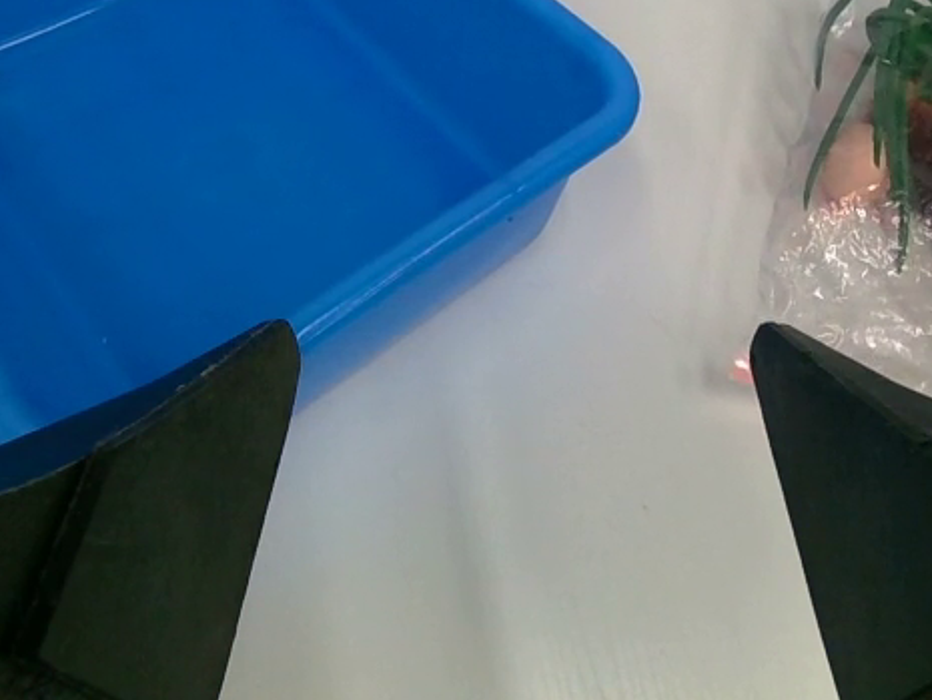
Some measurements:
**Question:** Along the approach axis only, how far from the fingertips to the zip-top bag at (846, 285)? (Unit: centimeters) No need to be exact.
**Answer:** I'd say 21 cm.

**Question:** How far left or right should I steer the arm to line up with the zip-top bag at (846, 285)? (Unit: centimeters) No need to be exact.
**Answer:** Estimate: 19 cm to the right.

